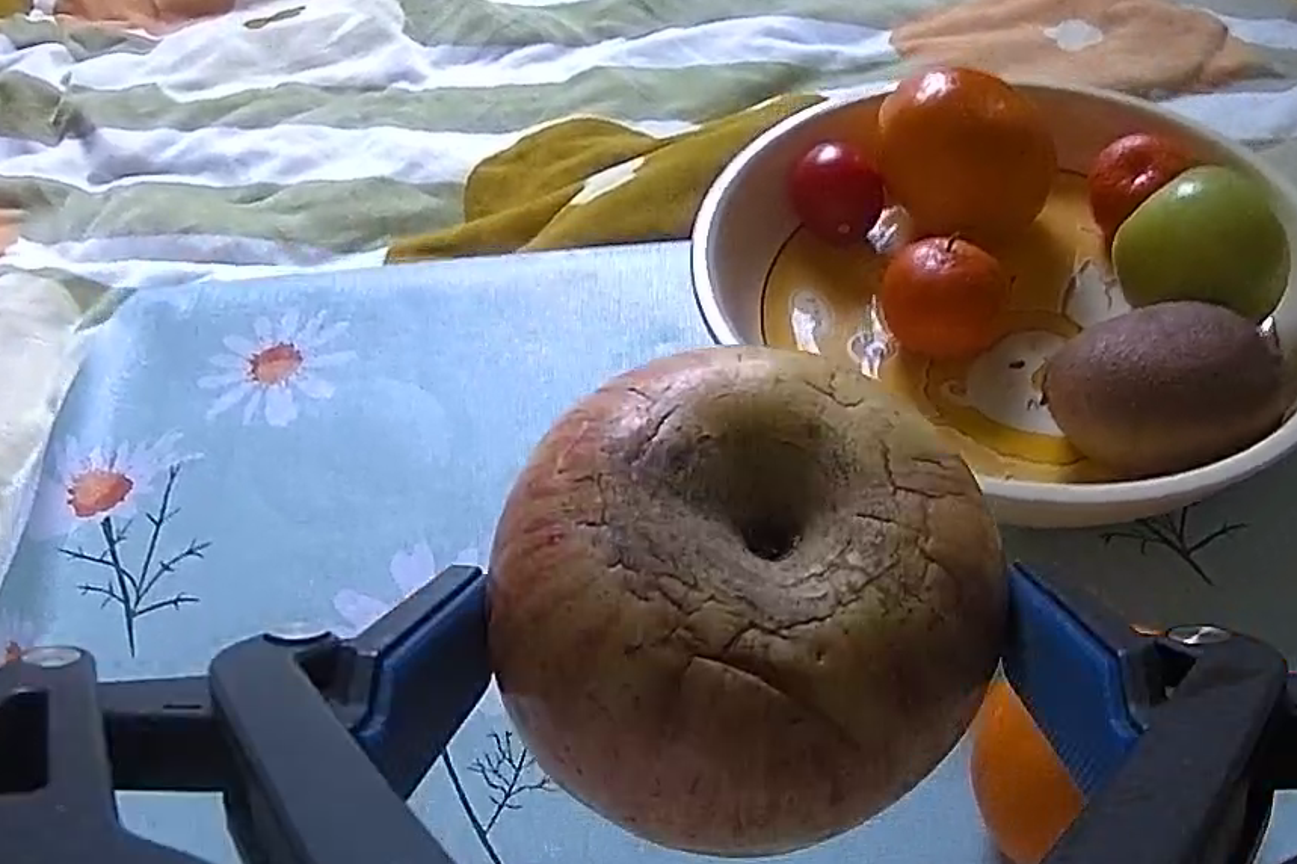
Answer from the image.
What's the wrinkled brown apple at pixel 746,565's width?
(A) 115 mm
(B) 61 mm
B
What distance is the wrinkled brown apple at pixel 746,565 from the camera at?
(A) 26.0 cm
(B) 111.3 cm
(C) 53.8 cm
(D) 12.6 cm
D
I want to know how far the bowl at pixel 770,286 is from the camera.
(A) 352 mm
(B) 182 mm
A
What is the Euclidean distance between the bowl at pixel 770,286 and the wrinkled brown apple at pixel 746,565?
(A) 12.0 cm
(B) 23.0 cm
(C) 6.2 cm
B
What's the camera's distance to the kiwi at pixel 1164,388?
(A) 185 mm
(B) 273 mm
B
